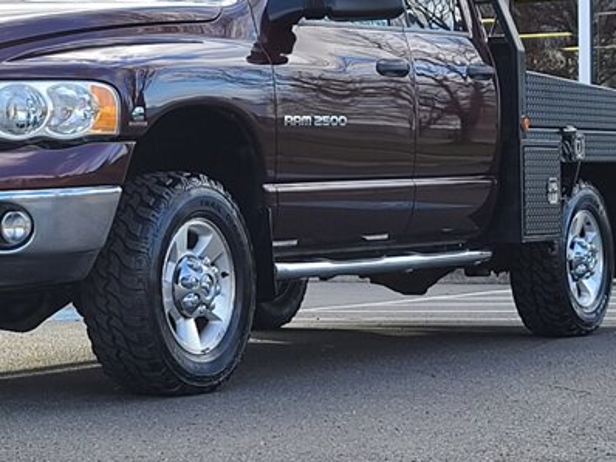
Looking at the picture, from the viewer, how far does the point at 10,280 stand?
6.13m

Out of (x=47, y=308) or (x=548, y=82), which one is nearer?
(x=47, y=308)

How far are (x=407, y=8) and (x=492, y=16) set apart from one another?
1.09 metres

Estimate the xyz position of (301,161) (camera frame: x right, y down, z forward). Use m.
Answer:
(-0.03, -0.28, 7.26)

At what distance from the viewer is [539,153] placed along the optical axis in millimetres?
8985

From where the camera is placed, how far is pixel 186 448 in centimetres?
546

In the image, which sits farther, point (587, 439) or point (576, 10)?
point (576, 10)

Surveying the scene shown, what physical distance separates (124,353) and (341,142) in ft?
5.27

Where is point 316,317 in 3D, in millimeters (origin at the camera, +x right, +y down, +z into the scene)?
(54, 555, 11580)

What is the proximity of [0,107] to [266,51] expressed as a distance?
136cm

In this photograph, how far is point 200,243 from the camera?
6696 mm

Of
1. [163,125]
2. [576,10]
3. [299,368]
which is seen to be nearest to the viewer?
[163,125]

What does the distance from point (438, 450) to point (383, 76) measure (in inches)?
104

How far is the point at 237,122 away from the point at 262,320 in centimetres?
331

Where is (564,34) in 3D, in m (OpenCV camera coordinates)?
(3.21, -2.47, 22.70)

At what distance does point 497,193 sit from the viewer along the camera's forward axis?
8837 mm

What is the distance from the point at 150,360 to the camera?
635 cm

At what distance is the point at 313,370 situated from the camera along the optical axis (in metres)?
7.91

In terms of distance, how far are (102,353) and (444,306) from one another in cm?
671

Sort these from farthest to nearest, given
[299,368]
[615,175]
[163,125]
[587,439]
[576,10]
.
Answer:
[576,10]
[615,175]
[299,368]
[163,125]
[587,439]

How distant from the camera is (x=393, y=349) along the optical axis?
29.5 feet

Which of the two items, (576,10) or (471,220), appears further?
(576,10)

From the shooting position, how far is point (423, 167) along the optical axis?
8096 millimetres
